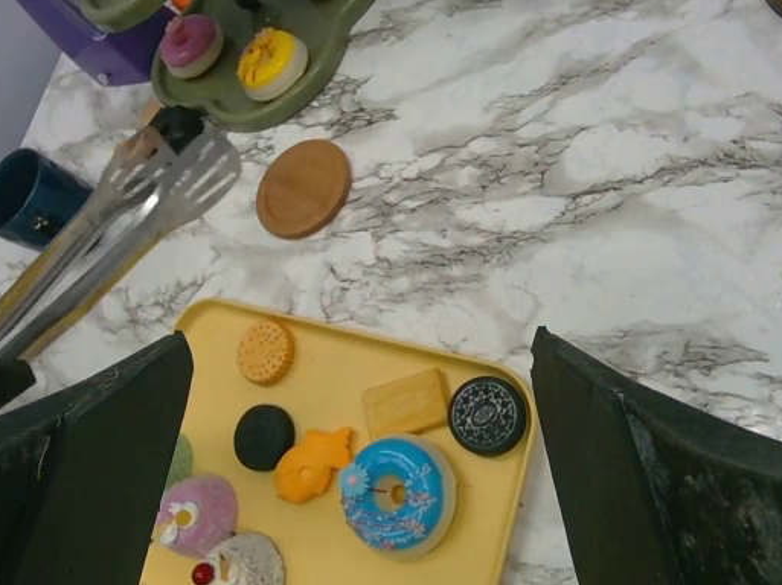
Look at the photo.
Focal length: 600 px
Quick one: the blue doughnut at (404, 523) narrower than 8.4 cm? Yes.
Direction check: does moving the blue doughnut at (404, 523) to the pink sprinkled sweet at (198, 508) mean going left or right in the image? Left.
Given the location of the blue doughnut at (404, 523), what camera-frame translation (left/right, up/down, forward/back) would bring the orange fish at (304, 473) to it? 6.3 cm right, 0.9 cm down, 5.8 cm back.
